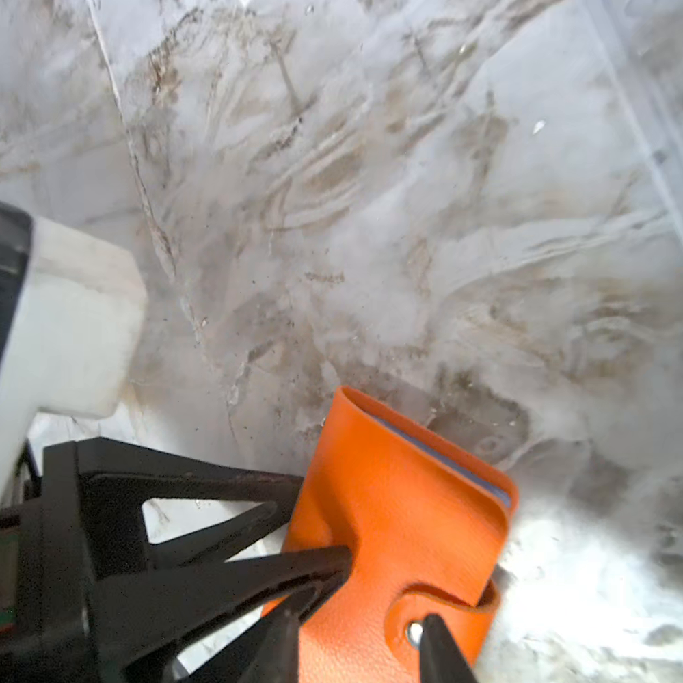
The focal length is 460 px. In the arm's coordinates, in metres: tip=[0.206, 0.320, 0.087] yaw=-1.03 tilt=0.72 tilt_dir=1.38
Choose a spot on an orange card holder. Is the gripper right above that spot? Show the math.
Orange card holder: pixel (402, 497)
Spot straight below the gripper: (452, 553)
Offset right in the image: about -0.017 m
Offset up in the image: about 0.014 m
Image right, in the arm's axes = (cos(yaw), sin(yaw)) = (cos(-1.03), sin(-1.03)) = (0.515, -0.857)
Image up, in the arm's axes = (-sin(yaw), cos(yaw)) = (0.857, 0.515)
Move = offset right * image right + offset up * image up = -0.017 * (0.515, -0.857) + 0.014 * (0.857, 0.515) = (0.003, 0.022) m
New position = tip + move = (0.206, 0.320) + (0.003, 0.022) = (0.209, 0.342) m
Length of the move = sqrt(0.003^2 + 0.022^2) = 0.022 m
Lined up (within 0.02 m)? 0.022 >= 0.02, so no
